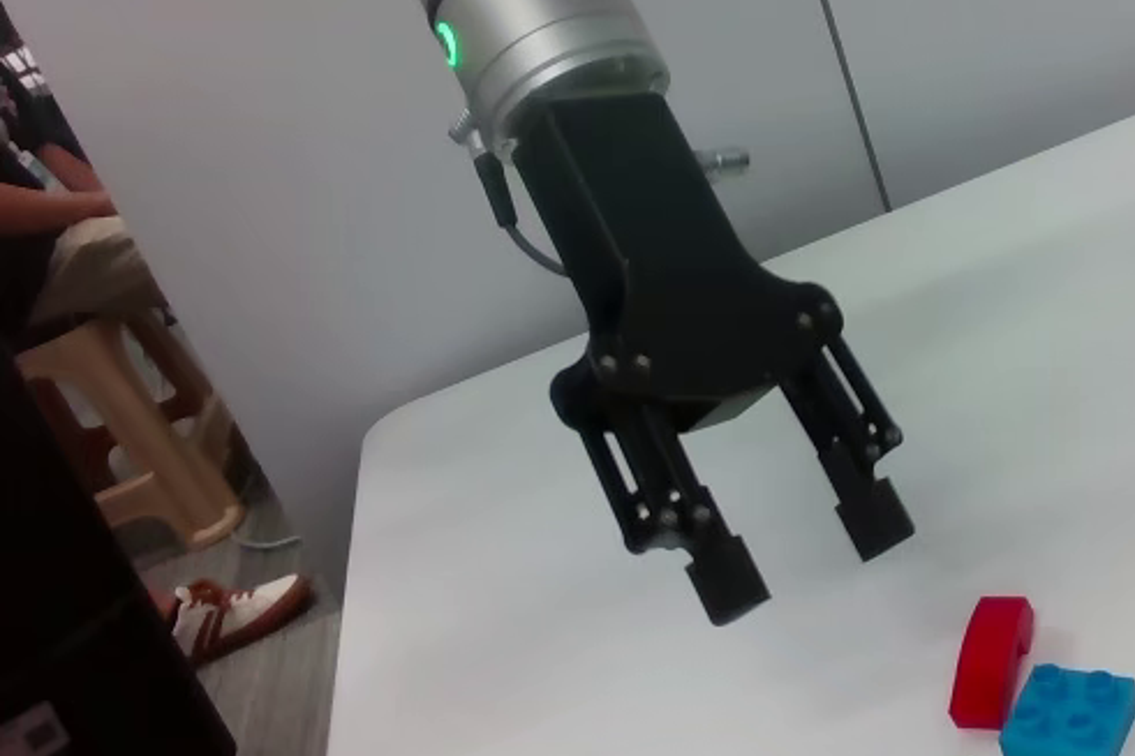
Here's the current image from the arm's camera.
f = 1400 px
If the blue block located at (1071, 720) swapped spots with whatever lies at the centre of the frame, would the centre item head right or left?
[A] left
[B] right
B
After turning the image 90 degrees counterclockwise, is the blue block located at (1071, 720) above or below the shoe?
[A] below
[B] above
B
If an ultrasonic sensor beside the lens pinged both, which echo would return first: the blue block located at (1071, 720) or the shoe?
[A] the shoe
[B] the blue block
B
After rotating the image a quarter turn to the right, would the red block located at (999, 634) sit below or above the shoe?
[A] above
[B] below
B
